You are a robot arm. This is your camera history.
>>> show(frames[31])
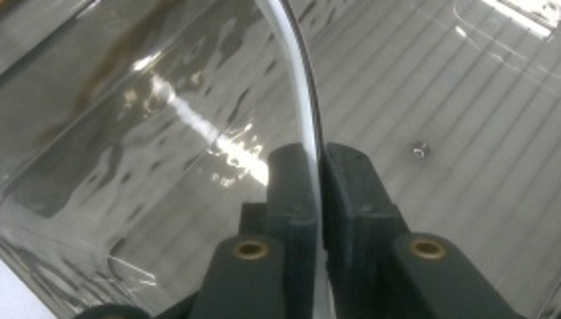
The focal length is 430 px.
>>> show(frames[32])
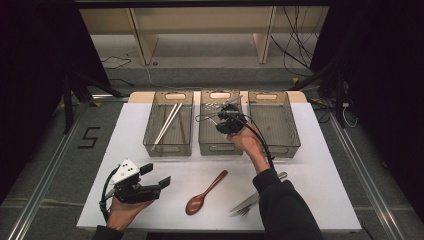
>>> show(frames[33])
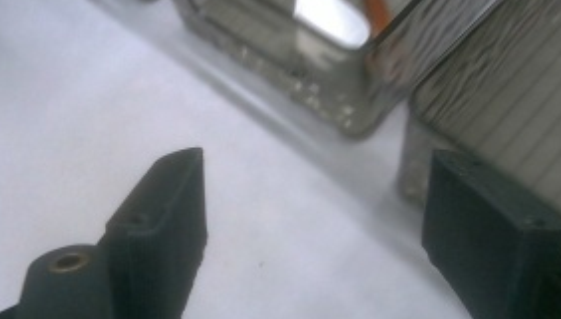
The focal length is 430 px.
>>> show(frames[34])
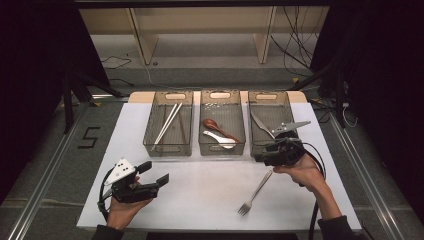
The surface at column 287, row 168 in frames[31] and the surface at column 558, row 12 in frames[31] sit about 212 mm from each other.
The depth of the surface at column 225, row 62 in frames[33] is 267 mm.
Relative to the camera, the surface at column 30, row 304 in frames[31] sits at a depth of 177 mm.
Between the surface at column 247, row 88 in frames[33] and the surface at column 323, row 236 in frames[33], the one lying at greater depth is the surface at column 247, row 88 in frames[33].
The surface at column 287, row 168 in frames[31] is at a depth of 89 mm.
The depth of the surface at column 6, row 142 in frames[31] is 141 mm.
